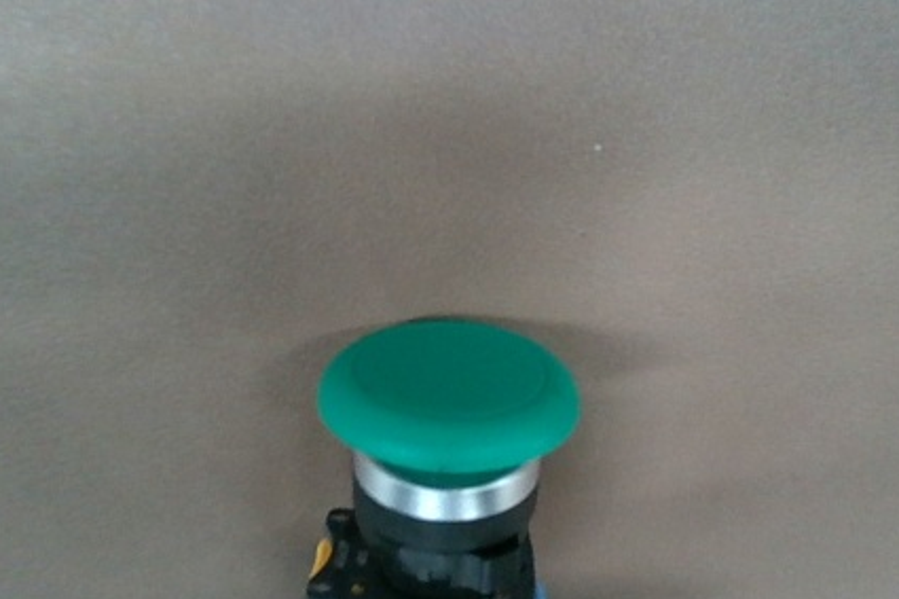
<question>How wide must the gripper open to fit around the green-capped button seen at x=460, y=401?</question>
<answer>about 4 cm</answer>
